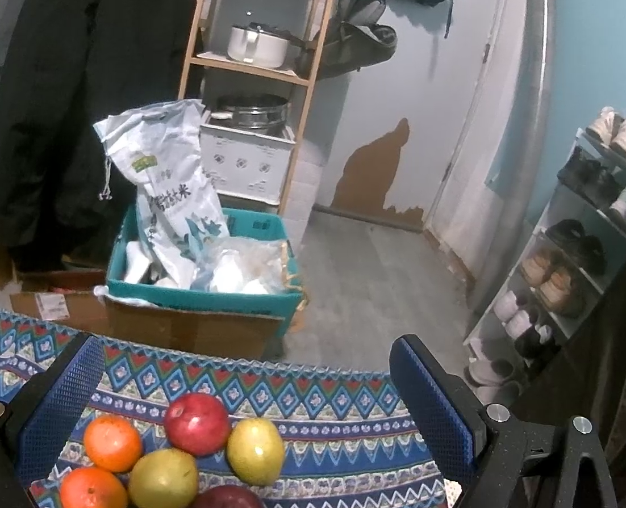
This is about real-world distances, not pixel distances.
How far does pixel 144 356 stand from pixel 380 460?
1.098ft

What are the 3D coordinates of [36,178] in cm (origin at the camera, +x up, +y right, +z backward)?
(14.4, -52.2, -50.5)

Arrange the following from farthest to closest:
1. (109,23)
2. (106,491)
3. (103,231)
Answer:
(103,231) > (109,23) > (106,491)

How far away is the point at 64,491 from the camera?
205 millimetres

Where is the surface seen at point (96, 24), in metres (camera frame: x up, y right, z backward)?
(0.424, -0.374, -0.446)

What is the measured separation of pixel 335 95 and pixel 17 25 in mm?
915

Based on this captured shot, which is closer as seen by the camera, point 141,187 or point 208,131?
point 141,187

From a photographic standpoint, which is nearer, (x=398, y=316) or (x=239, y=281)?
(x=239, y=281)

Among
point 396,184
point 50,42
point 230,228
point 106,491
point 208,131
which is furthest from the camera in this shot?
point 396,184

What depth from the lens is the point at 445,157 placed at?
1756 millimetres

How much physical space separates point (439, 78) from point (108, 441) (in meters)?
1.825

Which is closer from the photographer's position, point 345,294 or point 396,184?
point 345,294

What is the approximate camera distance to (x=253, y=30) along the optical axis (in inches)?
26.58

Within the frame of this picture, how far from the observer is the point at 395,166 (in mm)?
1746

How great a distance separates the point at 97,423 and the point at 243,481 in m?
0.167

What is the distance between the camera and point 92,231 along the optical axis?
658 mm

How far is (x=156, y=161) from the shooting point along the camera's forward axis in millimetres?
567

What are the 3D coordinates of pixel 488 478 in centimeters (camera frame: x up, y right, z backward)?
(-4.4, 3.7, -5.3)

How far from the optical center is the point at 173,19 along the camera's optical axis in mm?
657

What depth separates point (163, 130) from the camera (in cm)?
57.6

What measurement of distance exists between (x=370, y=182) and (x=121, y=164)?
143.2 centimetres

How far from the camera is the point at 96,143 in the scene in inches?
21.39

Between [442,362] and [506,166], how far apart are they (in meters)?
0.983
